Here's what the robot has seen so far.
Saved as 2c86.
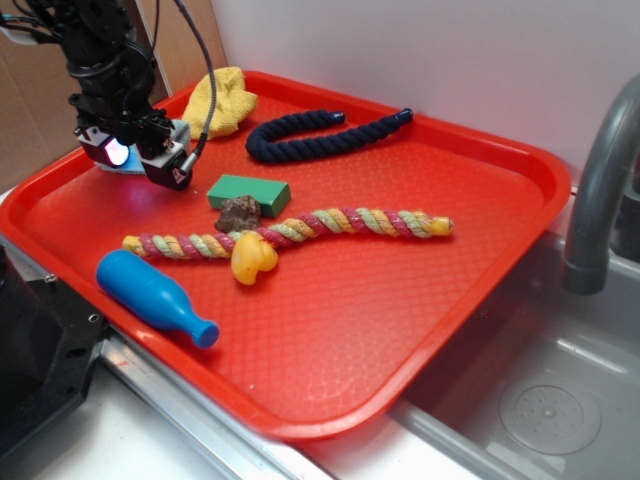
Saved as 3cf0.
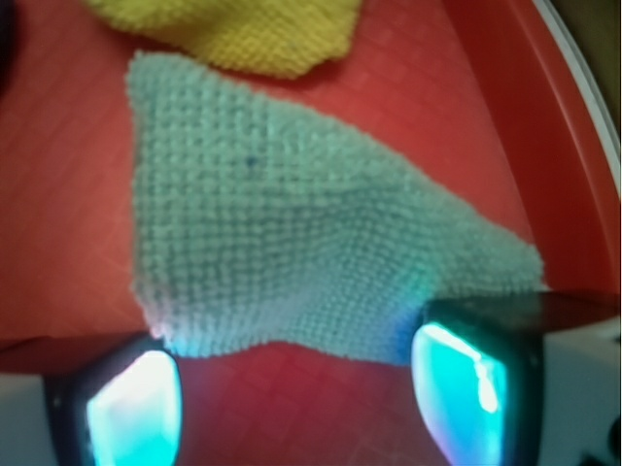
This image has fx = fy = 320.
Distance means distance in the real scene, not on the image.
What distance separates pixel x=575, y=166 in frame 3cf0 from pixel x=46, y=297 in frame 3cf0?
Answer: 12.7cm
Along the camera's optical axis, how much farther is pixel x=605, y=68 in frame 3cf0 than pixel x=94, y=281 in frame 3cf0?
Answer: 2.8cm
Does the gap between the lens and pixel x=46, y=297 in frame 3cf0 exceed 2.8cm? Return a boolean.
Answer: true
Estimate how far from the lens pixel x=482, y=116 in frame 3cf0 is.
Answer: 8.6cm
